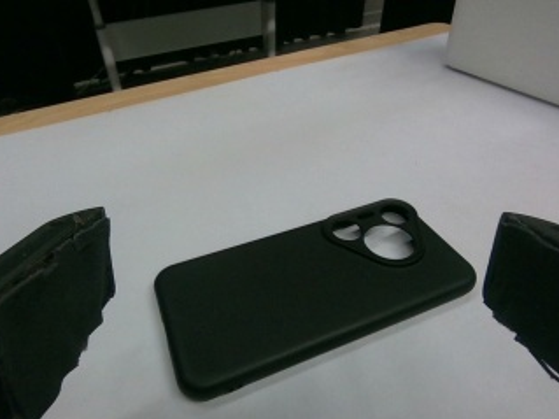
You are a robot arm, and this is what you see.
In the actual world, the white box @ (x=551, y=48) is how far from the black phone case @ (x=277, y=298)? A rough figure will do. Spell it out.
thirty-six centimetres
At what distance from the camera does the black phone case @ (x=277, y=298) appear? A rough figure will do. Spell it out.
nineteen centimetres
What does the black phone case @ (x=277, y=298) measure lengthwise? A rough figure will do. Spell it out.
sixteen centimetres
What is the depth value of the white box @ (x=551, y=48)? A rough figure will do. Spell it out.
thirty-five centimetres
